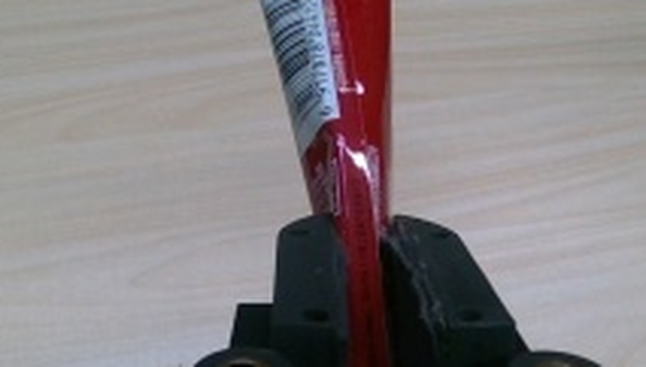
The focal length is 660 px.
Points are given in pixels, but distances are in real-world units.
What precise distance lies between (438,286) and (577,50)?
246 mm

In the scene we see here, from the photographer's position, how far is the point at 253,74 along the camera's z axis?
0.900 feet

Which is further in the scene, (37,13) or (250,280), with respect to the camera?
(37,13)

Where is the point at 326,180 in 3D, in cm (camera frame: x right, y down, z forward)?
(0.0, 0.0, 10.8)

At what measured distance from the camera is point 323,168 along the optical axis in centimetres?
10.9

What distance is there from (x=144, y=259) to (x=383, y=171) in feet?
0.418

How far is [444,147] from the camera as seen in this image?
0.840ft

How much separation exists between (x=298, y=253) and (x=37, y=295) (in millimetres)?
144

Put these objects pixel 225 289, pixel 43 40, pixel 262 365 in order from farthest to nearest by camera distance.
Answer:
pixel 43 40
pixel 225 289
pixel 262 365

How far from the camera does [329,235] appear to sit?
0.319 ft

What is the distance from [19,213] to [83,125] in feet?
0.145

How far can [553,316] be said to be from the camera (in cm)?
21.2

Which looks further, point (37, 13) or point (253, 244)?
point (37, 13)

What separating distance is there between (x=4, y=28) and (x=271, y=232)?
0.155m

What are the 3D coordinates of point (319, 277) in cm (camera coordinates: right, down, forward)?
(0.0, 1.2, 8.5)

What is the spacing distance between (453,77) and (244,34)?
91 millimetres

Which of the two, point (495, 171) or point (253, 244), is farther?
point (495, 171)

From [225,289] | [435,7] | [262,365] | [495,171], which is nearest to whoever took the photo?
[262,365]

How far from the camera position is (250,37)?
0.947ft

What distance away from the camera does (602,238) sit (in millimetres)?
233

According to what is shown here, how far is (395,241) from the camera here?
9.7 cm

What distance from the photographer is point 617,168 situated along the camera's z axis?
0.838ft

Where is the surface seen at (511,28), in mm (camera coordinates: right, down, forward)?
(84, -69, 304)
